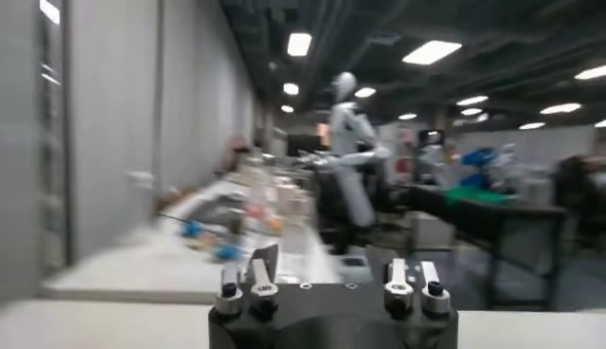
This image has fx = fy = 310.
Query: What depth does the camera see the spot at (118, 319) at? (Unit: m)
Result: 0.51 m
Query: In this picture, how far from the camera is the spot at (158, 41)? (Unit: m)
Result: 2.87 m
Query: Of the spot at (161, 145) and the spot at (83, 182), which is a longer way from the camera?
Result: the spot at (161, 145)
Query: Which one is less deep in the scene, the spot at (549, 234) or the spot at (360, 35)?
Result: the spot at (549, 234)
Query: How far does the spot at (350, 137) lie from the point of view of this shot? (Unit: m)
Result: 2.25 m
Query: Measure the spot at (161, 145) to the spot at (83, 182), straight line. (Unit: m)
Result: 1.21 m
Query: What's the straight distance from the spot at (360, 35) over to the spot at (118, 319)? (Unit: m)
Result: 6.17 m
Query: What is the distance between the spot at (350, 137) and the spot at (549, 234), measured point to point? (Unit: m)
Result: 1.62 m
